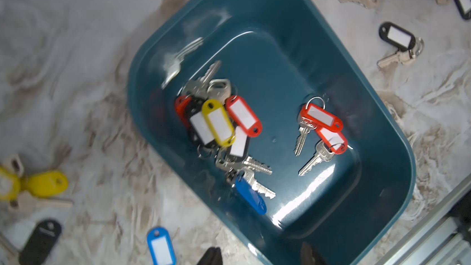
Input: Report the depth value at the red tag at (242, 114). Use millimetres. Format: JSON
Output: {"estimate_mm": 202}
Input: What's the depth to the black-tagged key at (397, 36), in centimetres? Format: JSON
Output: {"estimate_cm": 23.2}
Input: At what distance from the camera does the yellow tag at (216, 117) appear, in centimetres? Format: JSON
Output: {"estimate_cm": 19.4}
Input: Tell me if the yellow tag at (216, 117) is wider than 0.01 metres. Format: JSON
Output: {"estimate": true}
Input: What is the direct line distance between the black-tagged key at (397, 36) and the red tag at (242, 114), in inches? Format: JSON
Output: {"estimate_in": 8.3}
